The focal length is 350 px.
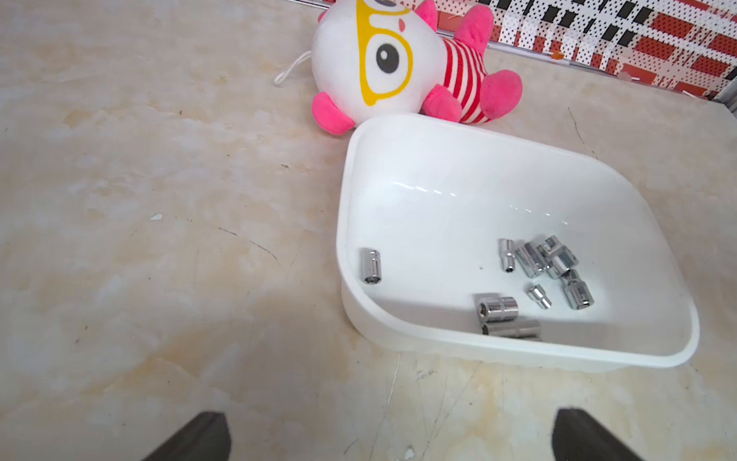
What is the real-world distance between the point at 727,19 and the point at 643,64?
118 millimetres

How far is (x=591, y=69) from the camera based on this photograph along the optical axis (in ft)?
1.939

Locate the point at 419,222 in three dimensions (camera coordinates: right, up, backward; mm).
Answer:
(44, 6, -294)

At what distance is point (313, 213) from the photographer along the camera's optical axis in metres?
0.284

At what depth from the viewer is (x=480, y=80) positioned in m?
0.341

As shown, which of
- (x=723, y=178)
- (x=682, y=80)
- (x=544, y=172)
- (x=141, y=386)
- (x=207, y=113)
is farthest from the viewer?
(x=682, y=80)

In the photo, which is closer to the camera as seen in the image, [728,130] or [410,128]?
[410,128]

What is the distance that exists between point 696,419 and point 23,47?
0.616 metres

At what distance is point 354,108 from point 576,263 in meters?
0.221

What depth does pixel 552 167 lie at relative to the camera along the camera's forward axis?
292mm

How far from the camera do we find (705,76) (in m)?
0.589

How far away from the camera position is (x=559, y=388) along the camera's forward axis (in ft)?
0.809

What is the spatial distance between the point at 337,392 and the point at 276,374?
0.039 metres

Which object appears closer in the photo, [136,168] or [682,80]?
[136,168]

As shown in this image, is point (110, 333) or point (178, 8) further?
point (178, 8)

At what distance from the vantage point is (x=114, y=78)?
1.041 ft

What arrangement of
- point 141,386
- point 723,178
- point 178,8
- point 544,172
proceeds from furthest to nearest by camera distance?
1. point 723,178
2. point 178,8
3. point 544,172
4. point 141,386

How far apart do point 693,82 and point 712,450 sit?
0.630m

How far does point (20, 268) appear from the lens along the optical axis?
0.222 m

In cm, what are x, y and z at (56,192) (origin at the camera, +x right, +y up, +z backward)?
(-21.1, 2.4, -25.2)

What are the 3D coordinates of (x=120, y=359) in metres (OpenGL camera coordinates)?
(-0.139, -0.068, -0.206)

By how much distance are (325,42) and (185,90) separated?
0.137m

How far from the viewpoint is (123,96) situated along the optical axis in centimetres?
30.9
